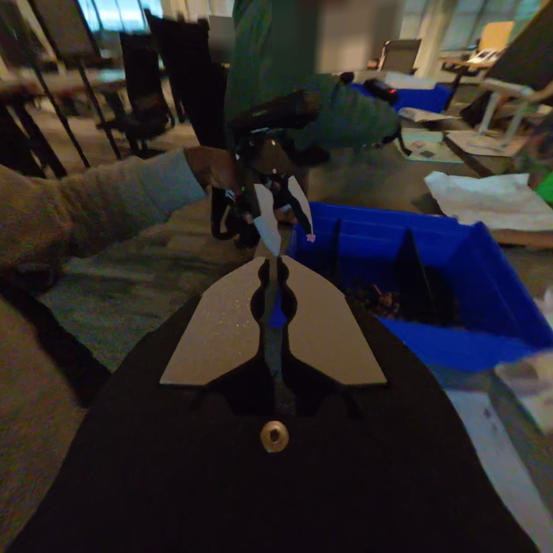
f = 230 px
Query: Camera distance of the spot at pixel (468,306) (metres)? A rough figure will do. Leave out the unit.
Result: 0.34
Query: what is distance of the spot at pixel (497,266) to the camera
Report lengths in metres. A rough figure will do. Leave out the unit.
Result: 0.31
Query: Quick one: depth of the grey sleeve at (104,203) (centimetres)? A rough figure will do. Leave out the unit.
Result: 33
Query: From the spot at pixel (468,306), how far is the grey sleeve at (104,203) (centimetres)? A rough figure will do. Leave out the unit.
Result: 55
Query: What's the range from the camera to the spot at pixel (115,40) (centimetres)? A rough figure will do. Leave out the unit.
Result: 407
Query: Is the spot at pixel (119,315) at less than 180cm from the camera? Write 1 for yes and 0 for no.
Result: 1
